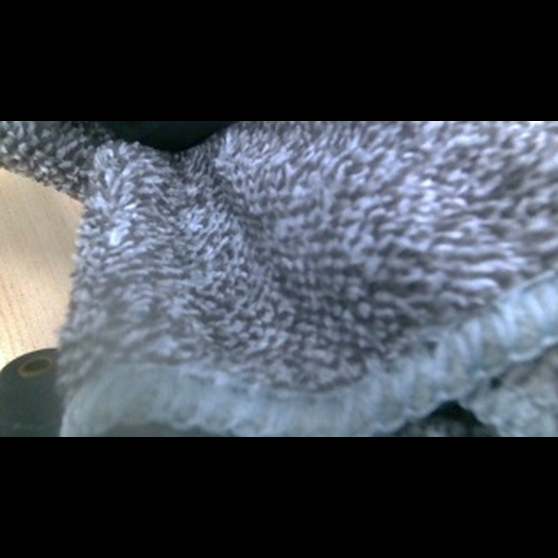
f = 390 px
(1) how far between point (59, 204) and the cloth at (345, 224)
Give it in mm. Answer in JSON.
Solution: {"answer_mm": 112}
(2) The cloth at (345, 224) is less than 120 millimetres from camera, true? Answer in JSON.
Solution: {"answer": true}
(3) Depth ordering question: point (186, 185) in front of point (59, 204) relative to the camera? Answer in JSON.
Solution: {"answer": true}
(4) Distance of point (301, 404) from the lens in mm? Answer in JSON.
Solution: {"answer_mm": 46}
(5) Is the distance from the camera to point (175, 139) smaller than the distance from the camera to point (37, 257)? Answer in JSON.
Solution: {"answer": true}
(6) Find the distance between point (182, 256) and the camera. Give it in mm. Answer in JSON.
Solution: {"answer_mm": 60}
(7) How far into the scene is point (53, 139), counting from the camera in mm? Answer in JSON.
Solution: {"answer_mm": 73}
